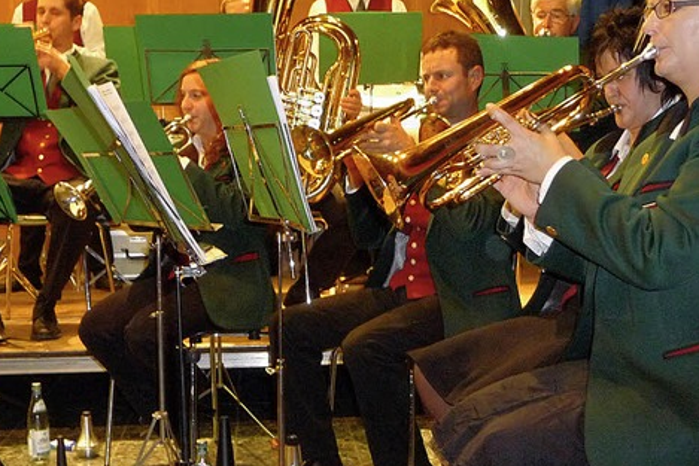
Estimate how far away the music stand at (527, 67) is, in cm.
446.9
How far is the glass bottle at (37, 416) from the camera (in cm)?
463.3
